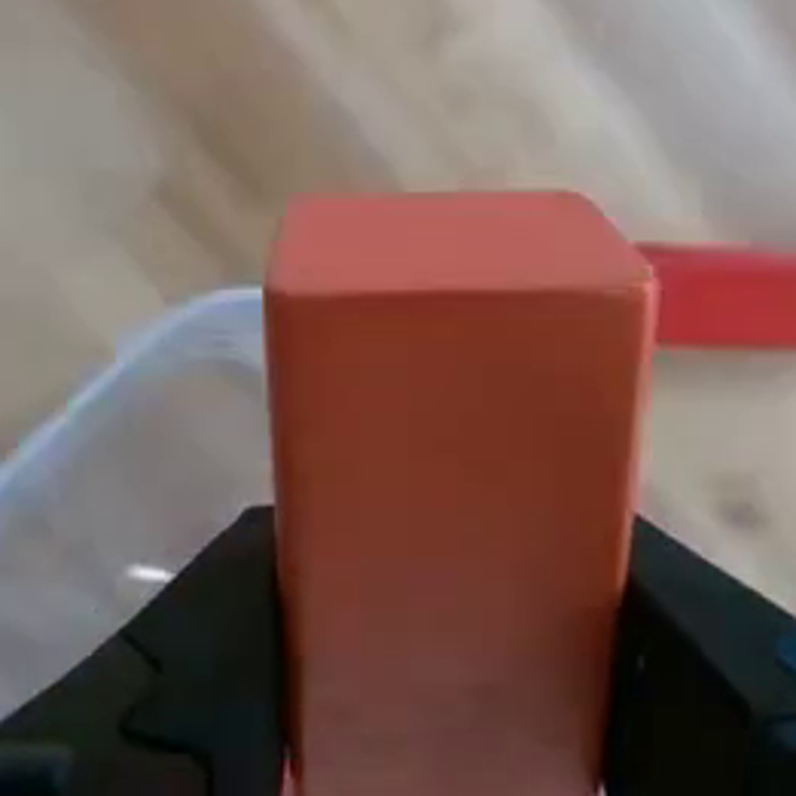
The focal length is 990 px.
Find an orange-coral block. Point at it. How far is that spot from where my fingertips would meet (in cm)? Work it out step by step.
Where the fingertips would meet: pixel (428, 546), depth ≈ 10.9 cm
Orange-coral block: pixel (458, 498), depth ≈ 7.9 cm
Ahead = object depth - fingertip depth = 7.9 - 10.9 = -3.0 cm
Right of the fingertips ≈ 0.0 cm
Down from the fingertips ≈ -0.9 cm
Distance = √(ahead² + right² + down²) = √((-3.0)² + 0.0² + (-0.9)²) = 3.1 cm
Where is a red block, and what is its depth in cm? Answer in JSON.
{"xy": [763, 300], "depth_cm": 25.6}
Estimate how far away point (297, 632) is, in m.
0.08
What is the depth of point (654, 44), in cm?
25.8
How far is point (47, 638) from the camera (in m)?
0.23
